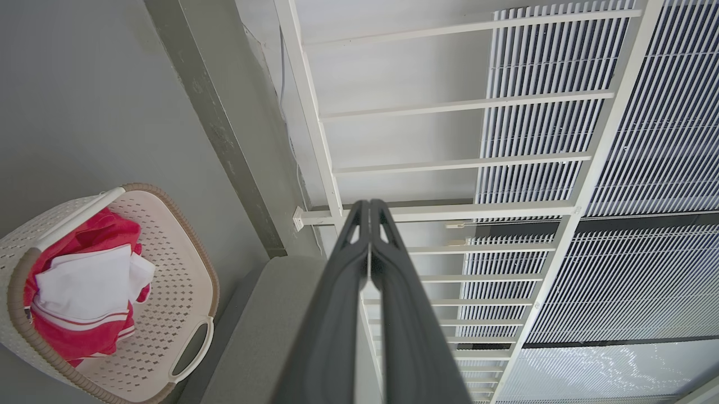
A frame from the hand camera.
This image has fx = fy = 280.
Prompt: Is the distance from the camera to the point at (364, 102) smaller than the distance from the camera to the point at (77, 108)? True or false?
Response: False.

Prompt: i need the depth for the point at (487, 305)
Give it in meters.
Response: 1.223

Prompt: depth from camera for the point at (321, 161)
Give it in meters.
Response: 0.880

